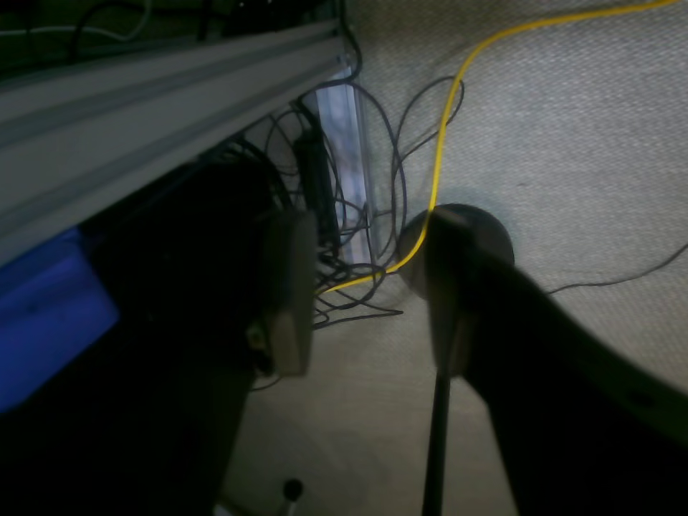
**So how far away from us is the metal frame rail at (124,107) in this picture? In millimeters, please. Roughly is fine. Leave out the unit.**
217

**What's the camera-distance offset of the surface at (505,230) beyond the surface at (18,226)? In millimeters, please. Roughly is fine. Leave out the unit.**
495

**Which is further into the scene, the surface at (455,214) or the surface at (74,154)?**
surface at (455,214)

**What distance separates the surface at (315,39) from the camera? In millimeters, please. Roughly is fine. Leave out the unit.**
440

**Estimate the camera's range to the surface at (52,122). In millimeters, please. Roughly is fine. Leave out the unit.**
184

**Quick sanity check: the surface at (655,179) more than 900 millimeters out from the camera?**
No.

